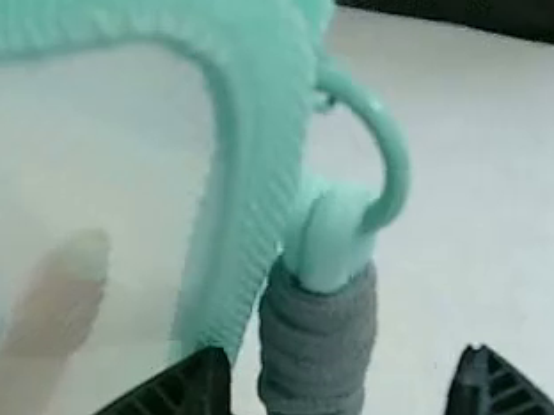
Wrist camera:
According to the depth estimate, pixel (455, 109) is 426 mm from the camera.
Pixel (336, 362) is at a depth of 133 mm.
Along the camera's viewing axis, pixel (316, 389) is 134 mm out.
